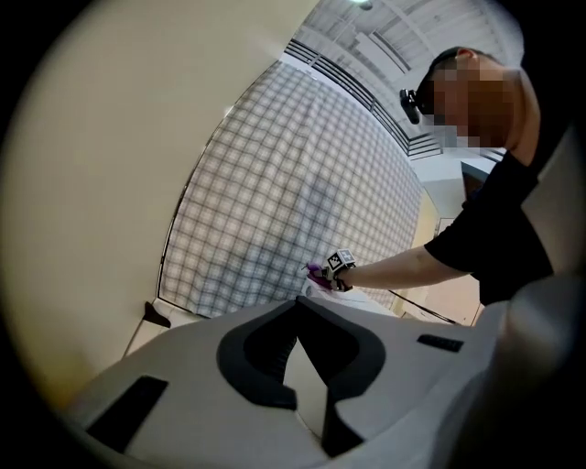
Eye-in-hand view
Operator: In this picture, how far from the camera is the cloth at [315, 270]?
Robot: 611 mm
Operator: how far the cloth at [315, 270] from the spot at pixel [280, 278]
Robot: 221 mm
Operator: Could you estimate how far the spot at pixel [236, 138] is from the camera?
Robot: 604 mm
